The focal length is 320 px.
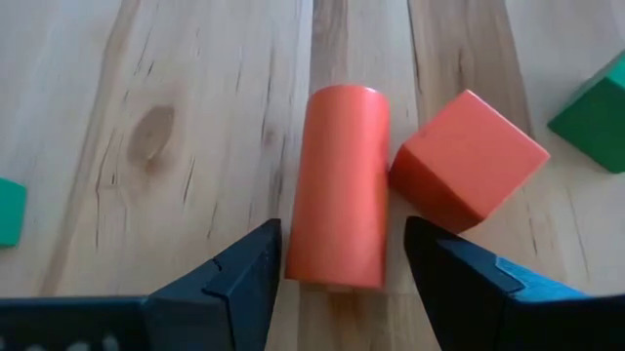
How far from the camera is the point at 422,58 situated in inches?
5.37

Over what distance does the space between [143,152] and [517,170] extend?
13.4 cm

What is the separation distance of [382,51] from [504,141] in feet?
0.233

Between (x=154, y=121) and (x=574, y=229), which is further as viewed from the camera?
(x=154, y=121)

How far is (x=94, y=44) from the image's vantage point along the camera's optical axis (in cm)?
15.1

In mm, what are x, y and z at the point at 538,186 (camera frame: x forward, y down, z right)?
(114, 4, 80)

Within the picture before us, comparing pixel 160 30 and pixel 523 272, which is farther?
pixel 160 30

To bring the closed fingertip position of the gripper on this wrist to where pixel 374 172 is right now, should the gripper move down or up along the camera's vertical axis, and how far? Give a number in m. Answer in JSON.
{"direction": "up", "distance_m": 0.020}

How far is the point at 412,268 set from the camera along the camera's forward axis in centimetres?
10.1

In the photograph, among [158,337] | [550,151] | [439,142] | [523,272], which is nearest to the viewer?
[158,337]

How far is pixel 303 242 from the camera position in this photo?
90 mm

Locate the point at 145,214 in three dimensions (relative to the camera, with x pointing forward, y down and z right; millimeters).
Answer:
(120, 15, -65)

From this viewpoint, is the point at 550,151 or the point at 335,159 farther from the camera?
the point at 550,151

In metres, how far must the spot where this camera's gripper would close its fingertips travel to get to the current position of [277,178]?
0.034

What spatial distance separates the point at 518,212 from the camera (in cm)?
11.2

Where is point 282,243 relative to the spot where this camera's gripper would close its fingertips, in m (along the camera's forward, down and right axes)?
(0.003, 0.005, -0.023)

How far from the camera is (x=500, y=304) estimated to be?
0.061 m

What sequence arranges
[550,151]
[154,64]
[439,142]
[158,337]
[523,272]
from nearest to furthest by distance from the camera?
[158,337] < [523,272] < [439,142] < [550,151] < [154,64]

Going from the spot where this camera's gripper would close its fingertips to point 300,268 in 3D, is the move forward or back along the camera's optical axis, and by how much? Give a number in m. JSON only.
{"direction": "back", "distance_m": 0.021}

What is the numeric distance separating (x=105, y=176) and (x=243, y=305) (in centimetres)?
9.6

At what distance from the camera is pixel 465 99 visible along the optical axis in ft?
0.314

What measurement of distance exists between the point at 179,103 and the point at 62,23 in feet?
0.274

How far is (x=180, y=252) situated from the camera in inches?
4.50

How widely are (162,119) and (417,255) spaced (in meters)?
0.114

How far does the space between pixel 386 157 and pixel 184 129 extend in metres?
0.084

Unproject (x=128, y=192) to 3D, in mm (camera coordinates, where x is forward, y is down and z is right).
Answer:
(123, 6, -74)

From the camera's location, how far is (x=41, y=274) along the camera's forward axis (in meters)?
0.114
